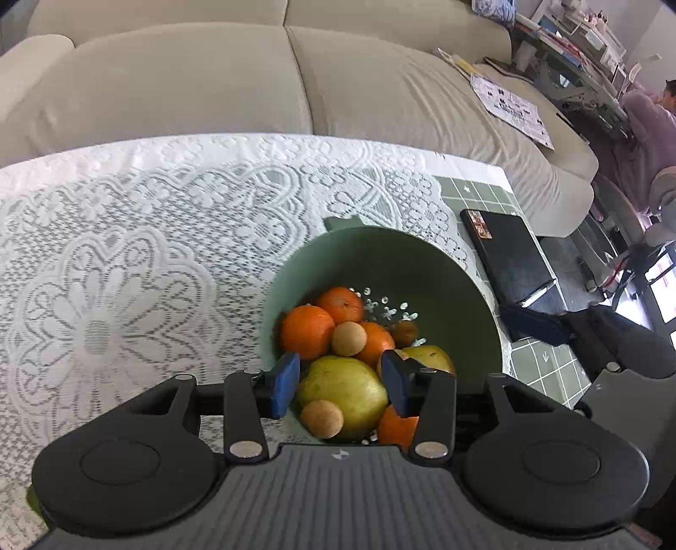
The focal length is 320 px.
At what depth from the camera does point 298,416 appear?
0.663 feet

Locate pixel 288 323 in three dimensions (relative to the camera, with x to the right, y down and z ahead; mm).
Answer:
(-39, 31, 242)

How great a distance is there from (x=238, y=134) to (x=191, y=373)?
0.342 meters

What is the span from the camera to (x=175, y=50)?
506 millimetres

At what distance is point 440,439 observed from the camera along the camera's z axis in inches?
2.59

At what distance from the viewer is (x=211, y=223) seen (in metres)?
0.326

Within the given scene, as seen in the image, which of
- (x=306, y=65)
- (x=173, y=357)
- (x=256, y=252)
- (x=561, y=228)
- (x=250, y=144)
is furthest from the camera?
(x=561, y=228)

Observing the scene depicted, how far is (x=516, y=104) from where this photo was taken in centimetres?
80.6

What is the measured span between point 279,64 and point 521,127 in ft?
2.319

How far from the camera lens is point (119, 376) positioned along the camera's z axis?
0.729 ft

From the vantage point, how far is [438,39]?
91.4 cm

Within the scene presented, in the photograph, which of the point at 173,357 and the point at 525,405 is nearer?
the point at 525,405

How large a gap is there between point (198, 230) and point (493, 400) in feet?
1.059

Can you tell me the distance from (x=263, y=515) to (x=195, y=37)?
92.3 centimetres

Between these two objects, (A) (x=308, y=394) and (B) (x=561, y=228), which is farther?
(B) (x=561, y=228)

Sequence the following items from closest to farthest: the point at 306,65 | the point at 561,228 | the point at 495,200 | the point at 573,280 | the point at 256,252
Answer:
the point at 256,252 → the point at 495,200 → the point at 306,65 → the point at 561,228 → the point at 573,280

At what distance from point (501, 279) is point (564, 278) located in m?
1.098

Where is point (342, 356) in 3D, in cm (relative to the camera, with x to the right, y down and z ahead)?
(0.2, 5.7, 23.9)

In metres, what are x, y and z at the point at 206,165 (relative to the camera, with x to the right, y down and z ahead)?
(-0.173, -0.153, 0.365)

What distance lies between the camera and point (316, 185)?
1.298ft

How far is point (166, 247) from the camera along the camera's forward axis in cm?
29.6

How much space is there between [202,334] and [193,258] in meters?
0.083

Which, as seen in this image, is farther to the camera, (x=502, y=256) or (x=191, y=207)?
(x=502, y=256)
